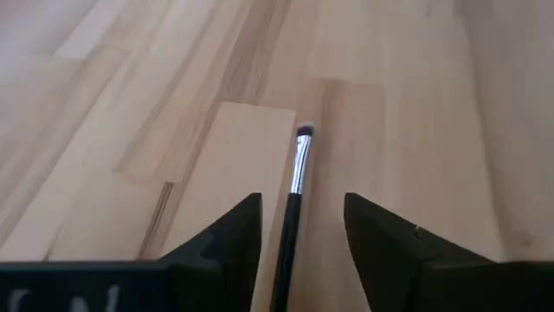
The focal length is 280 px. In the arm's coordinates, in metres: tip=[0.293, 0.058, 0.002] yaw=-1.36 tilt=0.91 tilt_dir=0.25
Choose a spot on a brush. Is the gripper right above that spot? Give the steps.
Brush: pixel (294, 187)
Spot straight below the gripper: (304, 219)
Gap right in the image ≈ -0.004 m
Gap up in the image ≈ 0.015 m
Image right, in the arm's axes = (cos(yaw), sin(yaw)) = (cos(-1.36), sin(-1.36)) = (0.209, -0.978)
Image up, in the arm's axes = (-sin(yaw), cos(yaw)) = (0.978, 0.209)
Move = gap right × image right + gap up × image up = -0.004 × (0.209, -0.978) + 0.015 × (0.978, 0.209) = (0.014, 0.007) m
Target = tip + move = (0.293, 0.058) + (0.014, 0.007) = (0.307, 0.065) m
Distance to move = √(0.014² + 0.007²) = 0.016 m
Lined up (within 0.02 m)? 0.016 < 0.02, so yes
